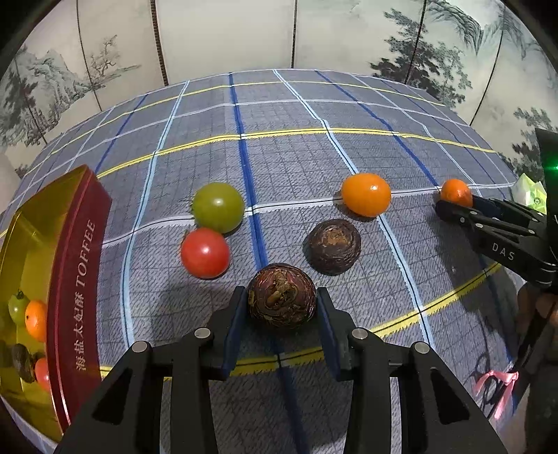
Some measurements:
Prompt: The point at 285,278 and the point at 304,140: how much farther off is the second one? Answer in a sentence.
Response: The camera's distance to the point at 304,140 is greater than its distance to the point at 285,278 by 0.115 meters.

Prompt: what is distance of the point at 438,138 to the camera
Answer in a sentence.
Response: The distance from the camera to the point at 438,138 is 0.269 meters.

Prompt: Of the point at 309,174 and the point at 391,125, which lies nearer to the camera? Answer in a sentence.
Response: The point at 309,174 and the point at 391,125 differ in depth, and the closer of them is the point at 309,174.

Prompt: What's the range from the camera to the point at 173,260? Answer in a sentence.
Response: The depth of the point at 173,260 is 0.139 meters.

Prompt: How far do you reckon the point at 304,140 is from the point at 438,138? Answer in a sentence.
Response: The distance of the point at 304,140 from the point at 438,138 is about 0.263 meters.

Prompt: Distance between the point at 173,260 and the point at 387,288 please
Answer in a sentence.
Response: The real-world distance between the point at 173,260 and the point at 387,288 is approximately 0.153 meters.

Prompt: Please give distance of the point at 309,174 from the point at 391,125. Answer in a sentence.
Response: A string stretched from the point at 309,174 to the point at 391,125 would measure 0.199 meters.

